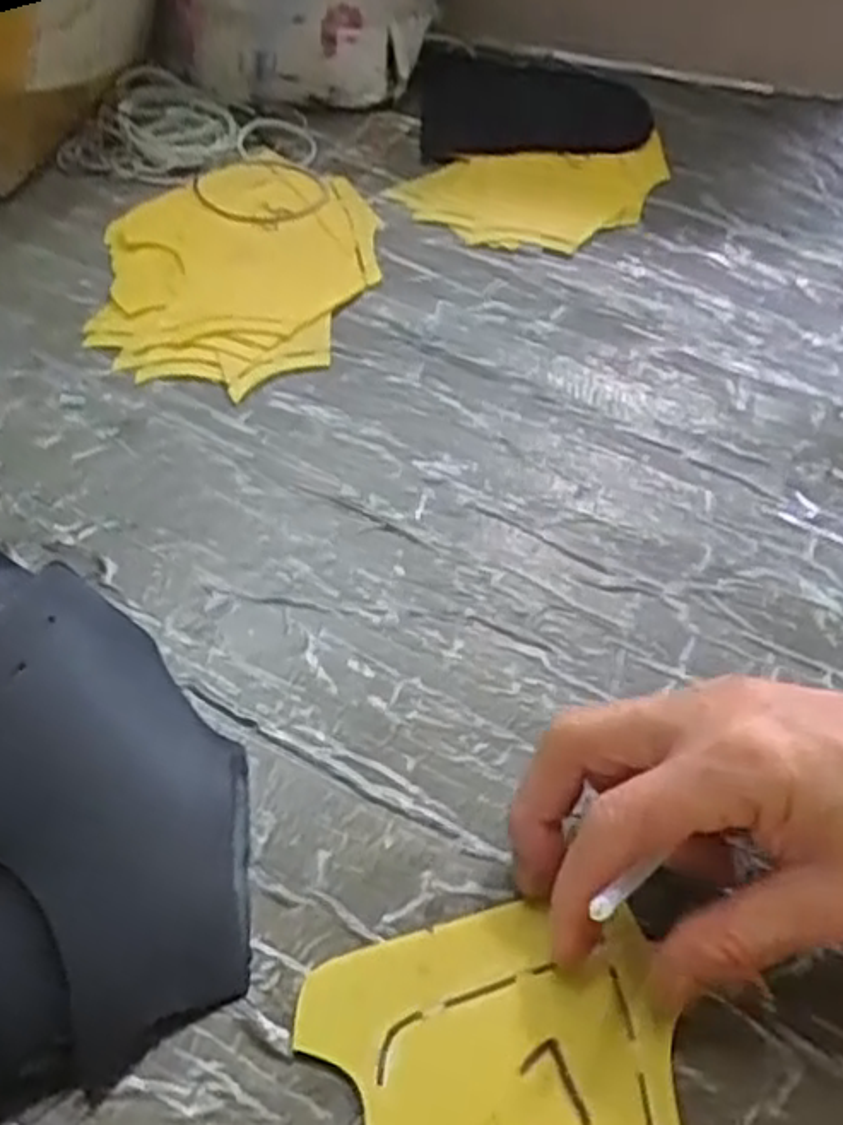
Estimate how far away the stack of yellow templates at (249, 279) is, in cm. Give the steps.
Endpoints: (111, 281), (380, 279)
Real span ≈ 12.4 cm
Span in the image = sqrt((380 - 111)^2 + (281 - 279)^2) = 269 px
Focal length ≈ 1120 px
Distance from the camera = focal length * real span / span in the image = 1120 * 12.4 / 269 = 51.6 cm
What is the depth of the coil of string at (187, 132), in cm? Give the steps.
Endpoints: (84, 124), (316, 161)
Real span ≈ 11.8 cm
Span in the image = sqrt((316 - 84)^2 + (161 - 124)^2) = 235 px
Distance from the camera = focal length * real span / span in the image = 1120 * 11.8 / 235 = 56.2 cm
